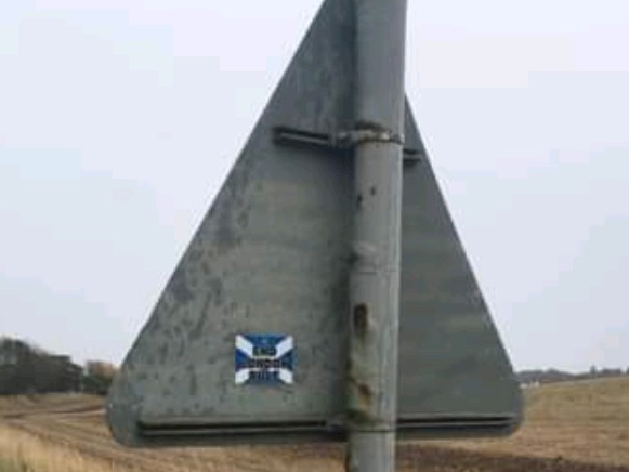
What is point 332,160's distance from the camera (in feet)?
8.83

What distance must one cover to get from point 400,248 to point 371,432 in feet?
1.39

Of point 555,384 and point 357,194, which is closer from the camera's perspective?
point 357,194

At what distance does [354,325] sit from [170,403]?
42cm

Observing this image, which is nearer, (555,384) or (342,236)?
(342,236)

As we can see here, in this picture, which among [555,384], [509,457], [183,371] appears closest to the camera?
[183,371]

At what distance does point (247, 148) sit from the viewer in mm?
2602

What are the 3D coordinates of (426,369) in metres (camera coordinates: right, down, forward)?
(0.26, 0.31, 2.72)

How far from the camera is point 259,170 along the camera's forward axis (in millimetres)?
2594

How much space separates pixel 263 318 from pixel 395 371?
0.31m

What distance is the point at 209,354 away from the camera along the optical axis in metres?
2.48

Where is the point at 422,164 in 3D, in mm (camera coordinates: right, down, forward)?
(260, -173, 2815)

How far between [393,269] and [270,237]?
29 cm

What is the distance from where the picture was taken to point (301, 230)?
8.67 ft

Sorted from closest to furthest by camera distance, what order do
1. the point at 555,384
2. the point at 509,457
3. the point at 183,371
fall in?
the point at 183,371 → the point at 509,457 → the point at 555,384

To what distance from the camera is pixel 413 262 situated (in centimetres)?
276

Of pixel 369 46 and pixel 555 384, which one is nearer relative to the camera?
pixel 369 46

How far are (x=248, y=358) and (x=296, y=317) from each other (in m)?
0.15

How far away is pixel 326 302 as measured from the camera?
264cm

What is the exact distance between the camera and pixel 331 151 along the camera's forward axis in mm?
2685

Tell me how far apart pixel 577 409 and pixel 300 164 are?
44788 mm

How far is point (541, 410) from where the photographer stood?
155ft

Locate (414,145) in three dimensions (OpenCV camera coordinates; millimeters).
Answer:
(238, -216, 2791)
